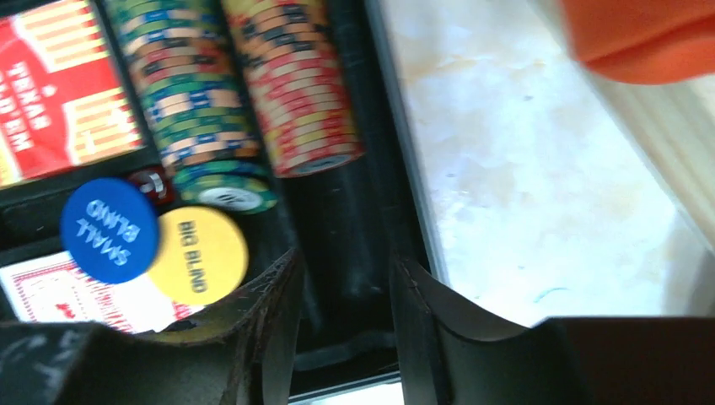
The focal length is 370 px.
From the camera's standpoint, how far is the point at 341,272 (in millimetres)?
190

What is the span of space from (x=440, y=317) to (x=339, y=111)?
0.094m

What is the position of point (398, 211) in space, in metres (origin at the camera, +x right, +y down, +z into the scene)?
(0.017, 0.003, 0.157)

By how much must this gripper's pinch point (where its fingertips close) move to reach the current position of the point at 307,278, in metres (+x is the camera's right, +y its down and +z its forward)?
(-0.020, 0.014, 0.025)

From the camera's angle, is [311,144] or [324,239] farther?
[324,239]

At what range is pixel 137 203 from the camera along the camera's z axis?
0.529 feet

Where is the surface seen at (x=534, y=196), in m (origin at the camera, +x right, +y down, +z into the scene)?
(0.094, -0.005, 0.194)

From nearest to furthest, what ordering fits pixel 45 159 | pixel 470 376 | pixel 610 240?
pixel 470 376
pixel 45 159
pixel 610 240

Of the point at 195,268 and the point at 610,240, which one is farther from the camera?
the point at 610,240

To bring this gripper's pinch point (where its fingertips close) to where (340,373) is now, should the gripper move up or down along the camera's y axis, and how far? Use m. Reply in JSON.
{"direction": "down", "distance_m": 0.055}

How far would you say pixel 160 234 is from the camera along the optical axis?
166 millimetres

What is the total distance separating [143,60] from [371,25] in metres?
0.087

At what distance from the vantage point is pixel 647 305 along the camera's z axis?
20.7cm

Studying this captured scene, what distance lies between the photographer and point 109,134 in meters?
0.159

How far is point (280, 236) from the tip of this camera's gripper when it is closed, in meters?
0.050

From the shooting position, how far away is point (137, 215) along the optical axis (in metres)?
0.162

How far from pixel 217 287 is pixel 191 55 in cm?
10.2

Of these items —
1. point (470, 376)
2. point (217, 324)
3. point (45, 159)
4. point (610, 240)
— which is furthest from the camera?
point (610, 240)

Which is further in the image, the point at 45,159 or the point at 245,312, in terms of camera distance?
the point at 45,159

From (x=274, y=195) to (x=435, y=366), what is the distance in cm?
11.9

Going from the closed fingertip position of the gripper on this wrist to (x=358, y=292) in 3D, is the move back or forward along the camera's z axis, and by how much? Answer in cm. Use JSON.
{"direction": "forward", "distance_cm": 4.1}

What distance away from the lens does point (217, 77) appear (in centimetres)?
14.5

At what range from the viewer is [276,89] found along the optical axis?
0.459 ft

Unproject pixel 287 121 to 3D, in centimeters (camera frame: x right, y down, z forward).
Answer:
(-2.8, -3.2, 14.2)

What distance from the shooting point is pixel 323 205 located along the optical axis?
7.27 inches

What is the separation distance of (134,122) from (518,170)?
0.186m

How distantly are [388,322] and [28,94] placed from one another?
0.615 ft
